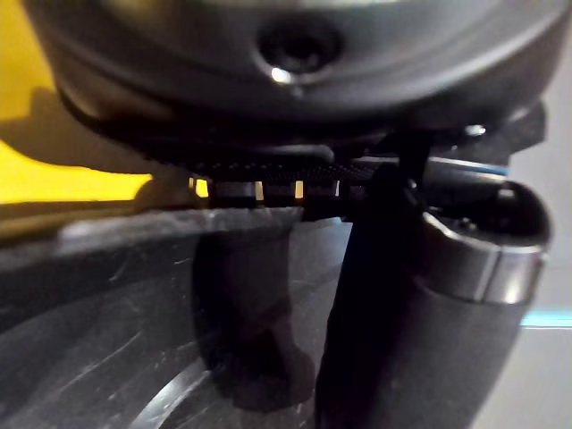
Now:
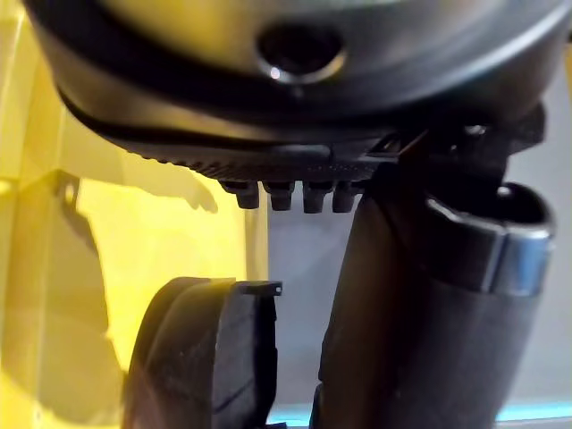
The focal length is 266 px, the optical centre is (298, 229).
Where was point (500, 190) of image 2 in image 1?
on the gripper
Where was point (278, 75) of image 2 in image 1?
moved
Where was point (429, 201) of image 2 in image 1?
on the gripper
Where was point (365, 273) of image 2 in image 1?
on the gripper
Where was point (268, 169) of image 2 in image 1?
on the gripper
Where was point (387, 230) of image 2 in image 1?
on the gripper
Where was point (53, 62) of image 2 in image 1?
on the gripper
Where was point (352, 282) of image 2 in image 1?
on the gripper
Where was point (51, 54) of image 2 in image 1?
on the gripper
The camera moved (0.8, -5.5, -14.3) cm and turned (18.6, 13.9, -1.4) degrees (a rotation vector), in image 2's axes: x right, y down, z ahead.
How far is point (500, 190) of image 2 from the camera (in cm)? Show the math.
Same point in image 1: it moves with the camera, so can't triangulate
Depth by eye ≈ 5.1 cm
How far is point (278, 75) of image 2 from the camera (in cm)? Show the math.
Same point in image 1: it moved, so can't triangulate
Depth by eye ≈ 4.3 cm
